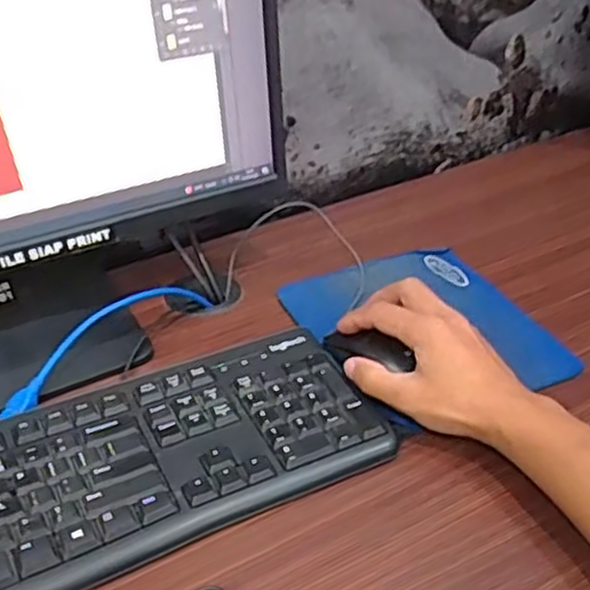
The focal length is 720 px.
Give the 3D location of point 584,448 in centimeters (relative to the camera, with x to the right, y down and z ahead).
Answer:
(17.0, 9.1, 40.0)

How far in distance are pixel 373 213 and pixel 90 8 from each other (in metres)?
0.407

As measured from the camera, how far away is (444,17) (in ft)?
2.596

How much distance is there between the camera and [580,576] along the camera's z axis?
38.7 cm

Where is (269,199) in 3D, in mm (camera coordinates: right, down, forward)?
(-24, -93, 792)

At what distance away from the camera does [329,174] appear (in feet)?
2.670

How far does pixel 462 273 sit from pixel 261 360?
224 millimetres

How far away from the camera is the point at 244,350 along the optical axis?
55.1cm

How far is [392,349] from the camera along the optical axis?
1.660ft

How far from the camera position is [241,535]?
41.5 centimetres

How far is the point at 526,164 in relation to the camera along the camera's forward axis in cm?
89.7

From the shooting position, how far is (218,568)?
39.8cm

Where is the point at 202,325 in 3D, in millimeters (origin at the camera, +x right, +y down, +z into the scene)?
(-75, 30, 610)

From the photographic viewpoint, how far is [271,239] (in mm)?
725
